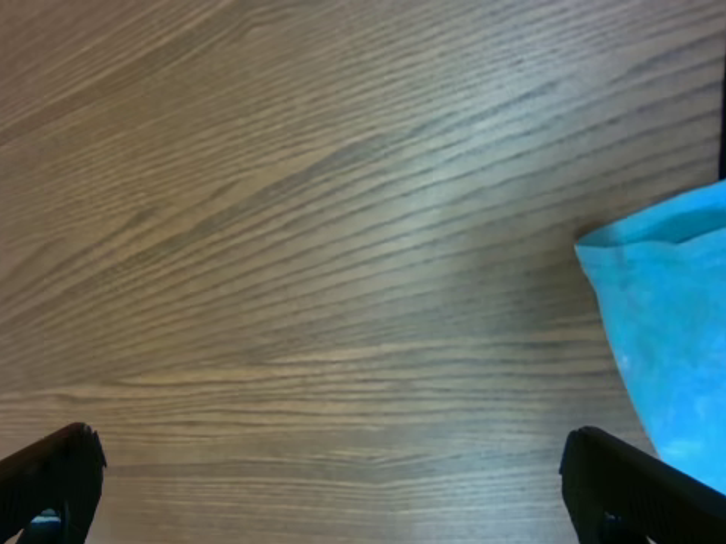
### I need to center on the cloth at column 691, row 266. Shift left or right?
right

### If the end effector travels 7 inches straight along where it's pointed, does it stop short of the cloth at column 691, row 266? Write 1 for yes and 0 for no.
0

